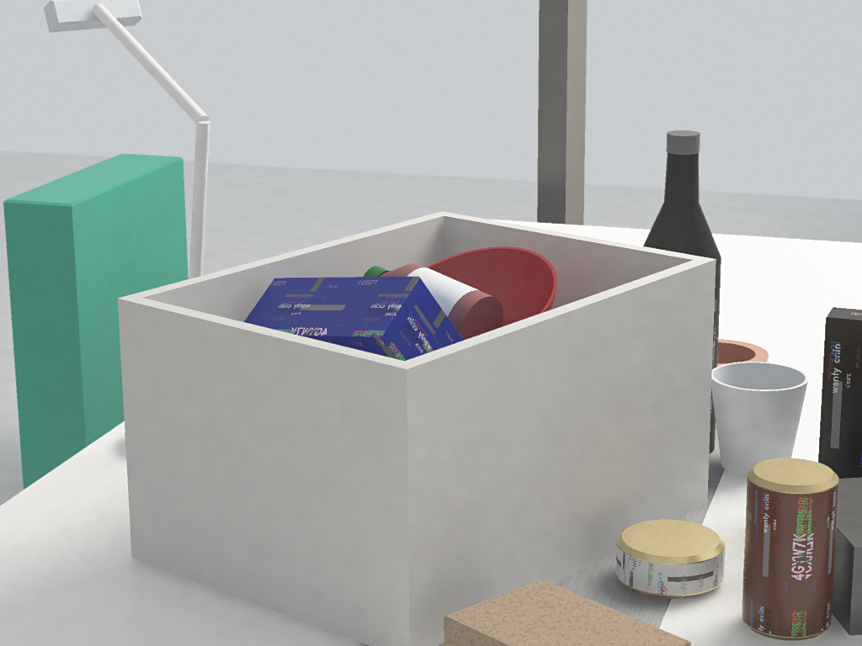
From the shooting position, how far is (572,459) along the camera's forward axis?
1491 mm

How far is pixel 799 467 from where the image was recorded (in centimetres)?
140.6

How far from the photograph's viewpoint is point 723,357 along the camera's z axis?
1.977m

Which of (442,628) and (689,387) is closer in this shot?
(442,628)

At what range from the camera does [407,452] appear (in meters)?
1.330

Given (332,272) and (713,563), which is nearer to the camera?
(713,563)

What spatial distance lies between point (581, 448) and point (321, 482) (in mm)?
225

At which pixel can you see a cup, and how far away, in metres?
(757, 411), 1.702 metres

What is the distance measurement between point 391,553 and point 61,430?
6.419 ft

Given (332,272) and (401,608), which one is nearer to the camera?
(401,608)

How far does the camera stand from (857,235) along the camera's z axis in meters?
5.536

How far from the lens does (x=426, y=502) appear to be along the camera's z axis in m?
1.356

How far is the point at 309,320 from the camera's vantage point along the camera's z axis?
4.956ft

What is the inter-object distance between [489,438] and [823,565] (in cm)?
26.1

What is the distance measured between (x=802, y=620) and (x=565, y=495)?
21.0cm

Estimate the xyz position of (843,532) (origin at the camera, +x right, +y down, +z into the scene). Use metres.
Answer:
(0.308, 0.156, 1.420)

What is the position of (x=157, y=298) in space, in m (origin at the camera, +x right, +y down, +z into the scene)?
(-0.217, -0.020, 1.514)

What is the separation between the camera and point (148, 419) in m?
1.507
